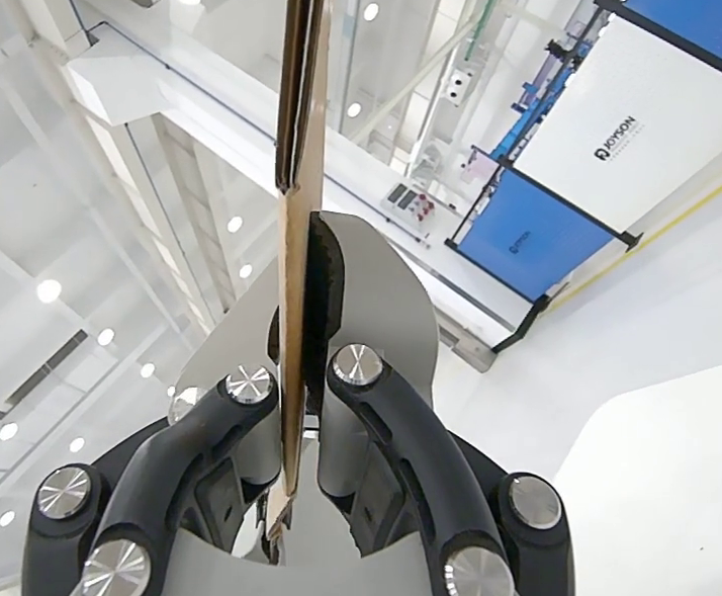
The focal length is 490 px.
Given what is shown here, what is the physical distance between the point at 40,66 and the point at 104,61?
560 millimetres

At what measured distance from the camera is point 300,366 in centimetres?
10.8

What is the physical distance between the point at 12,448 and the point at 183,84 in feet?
14.688

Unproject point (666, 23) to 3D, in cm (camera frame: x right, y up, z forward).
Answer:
(153.0, 136.2, 239.4)

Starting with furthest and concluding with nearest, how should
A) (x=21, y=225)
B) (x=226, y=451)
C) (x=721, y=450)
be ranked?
(x=21, y=225) → (x=721, y=450) → (x=226, y=451)

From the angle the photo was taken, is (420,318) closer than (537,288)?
Yes

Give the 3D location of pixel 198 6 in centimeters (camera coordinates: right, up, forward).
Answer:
(-134.3, 230.8, 359.0)

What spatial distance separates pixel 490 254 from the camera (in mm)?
4518

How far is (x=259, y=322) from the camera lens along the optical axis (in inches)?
4.19

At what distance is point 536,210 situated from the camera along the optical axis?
3.853 m

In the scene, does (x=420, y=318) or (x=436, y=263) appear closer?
(x=420, y=318)

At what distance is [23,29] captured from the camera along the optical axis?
278.9 centimetres

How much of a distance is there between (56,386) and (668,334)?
18.722 ft

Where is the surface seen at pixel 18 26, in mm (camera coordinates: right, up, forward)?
(-2221, 1719, 2752)

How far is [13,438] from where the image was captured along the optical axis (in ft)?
16.718

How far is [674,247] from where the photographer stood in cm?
291.1

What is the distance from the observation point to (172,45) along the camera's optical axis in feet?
10.344

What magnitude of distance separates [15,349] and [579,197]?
5.066 m

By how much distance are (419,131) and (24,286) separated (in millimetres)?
4651

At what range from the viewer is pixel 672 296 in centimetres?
251.1

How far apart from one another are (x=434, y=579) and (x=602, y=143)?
139.88 inches

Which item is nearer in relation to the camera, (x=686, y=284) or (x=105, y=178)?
(x=686, y=284)

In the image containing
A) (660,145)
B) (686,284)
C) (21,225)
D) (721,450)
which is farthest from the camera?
(21,225)
